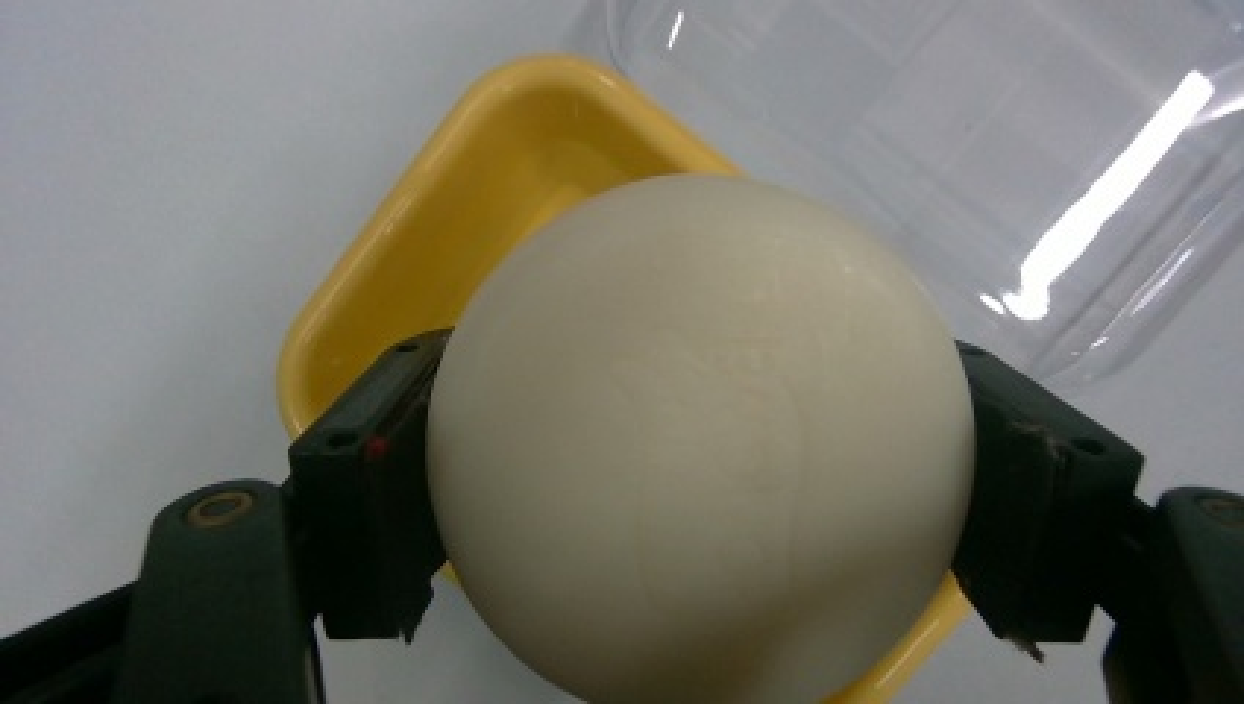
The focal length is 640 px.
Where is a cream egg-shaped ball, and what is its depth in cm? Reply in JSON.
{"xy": [702, 420], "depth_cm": 6.7}
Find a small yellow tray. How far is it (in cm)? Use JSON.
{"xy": [550, 133], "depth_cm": 12.8}
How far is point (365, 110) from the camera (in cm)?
15.5
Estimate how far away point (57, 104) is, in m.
0.163
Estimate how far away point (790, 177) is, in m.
0.147
